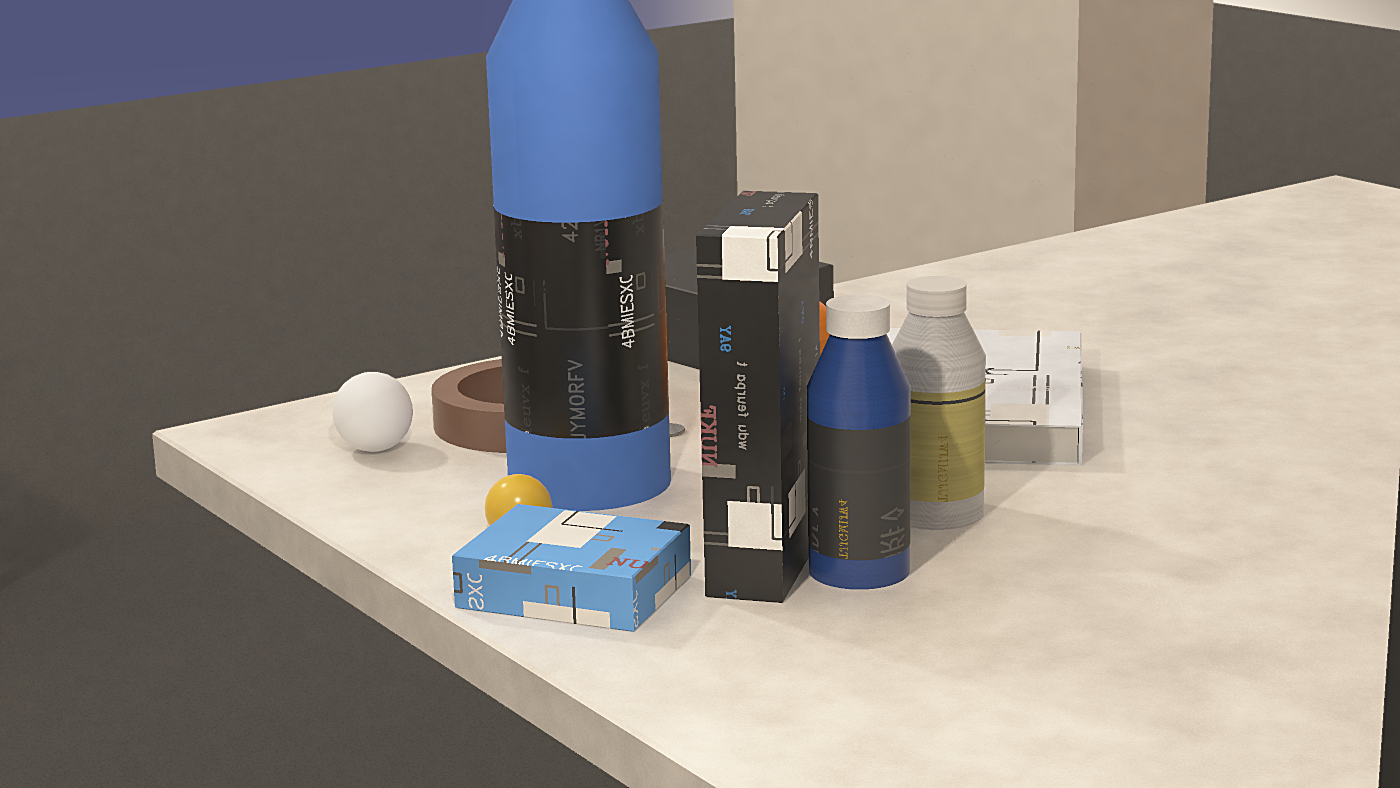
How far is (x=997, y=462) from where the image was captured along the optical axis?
1327 millimetres

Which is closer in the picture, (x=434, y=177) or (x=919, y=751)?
(x=919, y=751)

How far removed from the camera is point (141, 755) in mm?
2484

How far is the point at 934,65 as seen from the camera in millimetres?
3083

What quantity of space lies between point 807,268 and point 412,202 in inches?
146.19

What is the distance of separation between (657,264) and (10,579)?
74.87 inches

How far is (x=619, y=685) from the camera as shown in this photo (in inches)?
41.90

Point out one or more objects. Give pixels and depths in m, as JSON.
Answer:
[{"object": "box", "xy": [572, 567], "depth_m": 1.123}]

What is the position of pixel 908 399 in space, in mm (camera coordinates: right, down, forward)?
(98, 3, 1149)

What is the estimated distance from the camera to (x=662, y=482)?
1.295 m

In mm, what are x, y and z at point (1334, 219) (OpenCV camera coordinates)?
(476, -131, 1827)

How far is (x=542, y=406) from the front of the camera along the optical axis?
1.260 meters

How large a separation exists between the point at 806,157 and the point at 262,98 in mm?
2849

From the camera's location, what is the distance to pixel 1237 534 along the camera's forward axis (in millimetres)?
1218

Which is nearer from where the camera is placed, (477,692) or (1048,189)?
(477,692)

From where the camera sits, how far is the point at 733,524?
1.141 m

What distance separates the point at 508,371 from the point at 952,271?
52.4 centimetres

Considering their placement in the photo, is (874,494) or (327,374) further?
(327,374)
